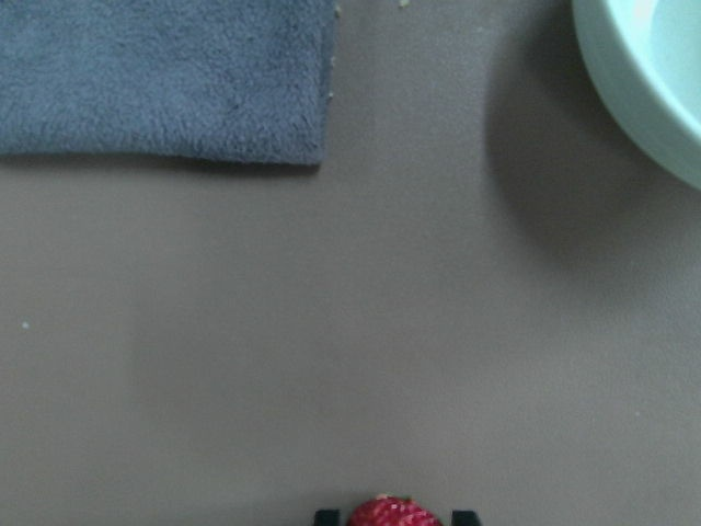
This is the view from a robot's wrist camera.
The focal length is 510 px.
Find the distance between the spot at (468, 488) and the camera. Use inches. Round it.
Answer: around 6 inches
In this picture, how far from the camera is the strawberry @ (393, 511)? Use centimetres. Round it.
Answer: around 15 centimetres
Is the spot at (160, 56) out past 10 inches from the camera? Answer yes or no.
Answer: no
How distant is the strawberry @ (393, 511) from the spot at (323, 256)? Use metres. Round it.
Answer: around 0.08 metres
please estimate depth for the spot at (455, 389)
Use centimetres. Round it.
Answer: around 16 centimetres
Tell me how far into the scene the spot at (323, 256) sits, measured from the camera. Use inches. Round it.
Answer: around 7 inches
